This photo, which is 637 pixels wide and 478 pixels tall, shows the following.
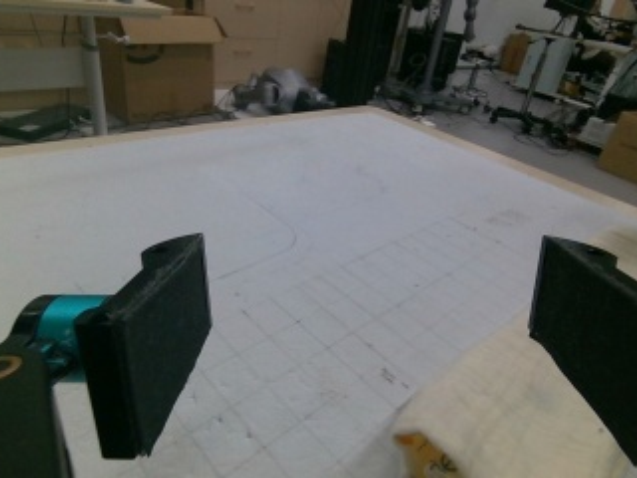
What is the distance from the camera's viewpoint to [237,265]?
27.3cm

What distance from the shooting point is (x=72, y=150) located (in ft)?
1.26

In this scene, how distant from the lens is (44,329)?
0.241 ft

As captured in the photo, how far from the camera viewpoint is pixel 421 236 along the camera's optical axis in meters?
0.34

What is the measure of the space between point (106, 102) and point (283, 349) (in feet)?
7.90

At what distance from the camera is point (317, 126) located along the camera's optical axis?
546mm

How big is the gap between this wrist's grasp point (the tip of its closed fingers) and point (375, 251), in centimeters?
20.0

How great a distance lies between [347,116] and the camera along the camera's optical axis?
61.0cm

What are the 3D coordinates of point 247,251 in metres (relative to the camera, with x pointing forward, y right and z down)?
(0.288, -0.047, 0.009)

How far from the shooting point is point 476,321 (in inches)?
10.19

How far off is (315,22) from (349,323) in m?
3.20

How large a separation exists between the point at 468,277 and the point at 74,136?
2082mm

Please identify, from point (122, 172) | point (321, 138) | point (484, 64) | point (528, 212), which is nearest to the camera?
point (122, 172)

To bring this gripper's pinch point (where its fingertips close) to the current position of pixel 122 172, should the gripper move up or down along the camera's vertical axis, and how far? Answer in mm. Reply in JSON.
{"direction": "up", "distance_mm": 62}

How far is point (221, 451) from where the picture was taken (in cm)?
16.9

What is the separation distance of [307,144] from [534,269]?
0.27 meters

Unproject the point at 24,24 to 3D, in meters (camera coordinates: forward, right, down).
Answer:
(1.829, -1.240, -0.906)

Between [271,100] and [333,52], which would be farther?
[333,52]

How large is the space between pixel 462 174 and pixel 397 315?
27.8cm

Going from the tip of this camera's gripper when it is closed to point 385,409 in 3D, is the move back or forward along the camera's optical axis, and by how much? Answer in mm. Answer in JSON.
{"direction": "forward", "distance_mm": 84}

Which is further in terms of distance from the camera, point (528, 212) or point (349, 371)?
point (528, 212)

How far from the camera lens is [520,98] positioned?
3.60 meters

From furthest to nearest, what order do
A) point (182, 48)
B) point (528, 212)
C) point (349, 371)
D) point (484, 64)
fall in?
point (484, 64) → point (182, 48) → point (528, 212) → point (349, 371)

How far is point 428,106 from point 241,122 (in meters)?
3.17

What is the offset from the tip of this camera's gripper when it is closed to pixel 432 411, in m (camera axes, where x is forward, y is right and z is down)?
(0.057, 0.032, 0.062)

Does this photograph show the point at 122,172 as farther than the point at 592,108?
No

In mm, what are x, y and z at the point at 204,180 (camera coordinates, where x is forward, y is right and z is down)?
(370, -97, -50)
